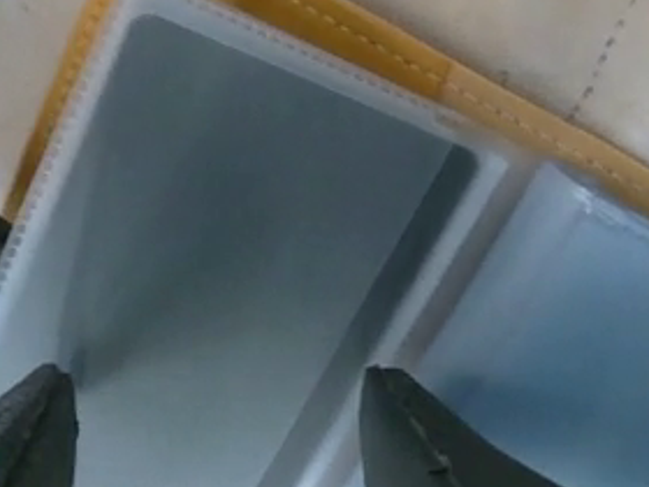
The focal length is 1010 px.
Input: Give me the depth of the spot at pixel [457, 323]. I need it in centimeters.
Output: The spot at pixel [457, 323] has a depth from the camera of 15.0 cm.
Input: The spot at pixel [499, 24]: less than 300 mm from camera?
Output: yes
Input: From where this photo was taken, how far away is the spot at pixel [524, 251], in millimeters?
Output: The spot at pixel [524, 251] is at a depth of 143 mm.
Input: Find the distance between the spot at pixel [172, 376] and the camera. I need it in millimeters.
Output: From the lens, the spot at pixel [172, 376] is about 151 mm away.
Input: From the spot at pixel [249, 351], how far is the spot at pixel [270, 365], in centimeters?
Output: The Euclidean distance from the spot at pixel [249, 351] to the spot at pixel [270, 365] measures 0.4 cm.
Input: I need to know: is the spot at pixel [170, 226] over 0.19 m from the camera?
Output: no
